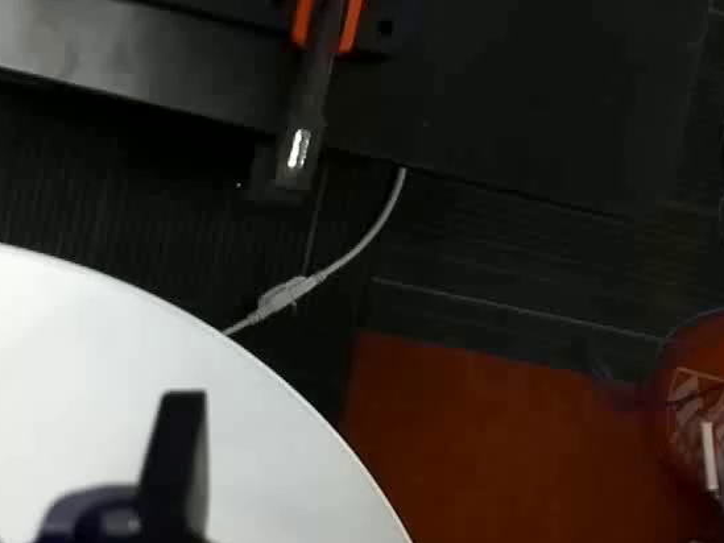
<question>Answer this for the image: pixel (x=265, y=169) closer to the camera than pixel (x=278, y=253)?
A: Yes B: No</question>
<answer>A</answer>
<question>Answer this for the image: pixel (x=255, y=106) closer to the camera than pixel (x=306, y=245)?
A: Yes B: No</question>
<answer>A</answer>
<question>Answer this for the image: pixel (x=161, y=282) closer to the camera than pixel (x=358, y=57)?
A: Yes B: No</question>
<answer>B</answer>
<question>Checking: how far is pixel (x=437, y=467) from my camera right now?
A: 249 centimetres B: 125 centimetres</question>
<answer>B</answer>
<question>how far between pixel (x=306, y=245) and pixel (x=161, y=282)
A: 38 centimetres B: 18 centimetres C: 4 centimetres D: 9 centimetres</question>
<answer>B</answer>
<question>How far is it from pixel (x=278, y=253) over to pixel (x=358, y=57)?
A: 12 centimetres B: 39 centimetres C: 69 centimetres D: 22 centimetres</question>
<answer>C</answer>
